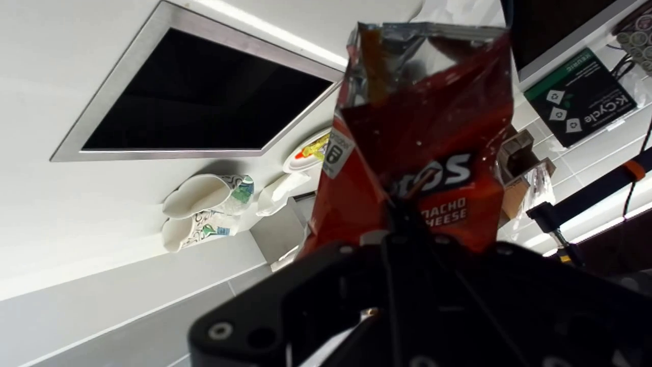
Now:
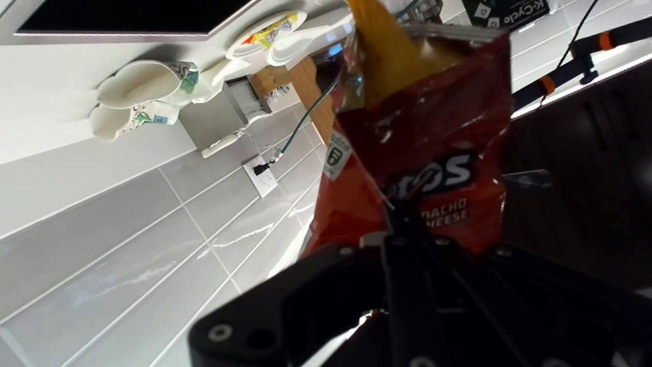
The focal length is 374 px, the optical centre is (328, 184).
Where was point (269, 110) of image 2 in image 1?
hidden
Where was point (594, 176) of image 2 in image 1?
out of view
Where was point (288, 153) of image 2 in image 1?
hidden
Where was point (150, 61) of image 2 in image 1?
[207, 175]
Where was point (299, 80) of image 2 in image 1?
hidden
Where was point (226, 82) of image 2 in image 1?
[293, 197]
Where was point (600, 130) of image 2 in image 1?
out of view
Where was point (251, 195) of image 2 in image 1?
hidden
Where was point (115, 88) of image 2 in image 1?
[179, 201]
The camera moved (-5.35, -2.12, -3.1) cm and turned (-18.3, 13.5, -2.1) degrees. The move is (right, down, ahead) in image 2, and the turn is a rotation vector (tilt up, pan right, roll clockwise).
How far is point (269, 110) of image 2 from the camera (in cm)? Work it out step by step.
In image 1: hidden, so can't triangulate
Depth by eye ≈ 97.5 cm
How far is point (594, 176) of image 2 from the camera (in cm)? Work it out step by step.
In image 1: out of view, so can't triangulate
Depth by eye ≈ 223.2 cm
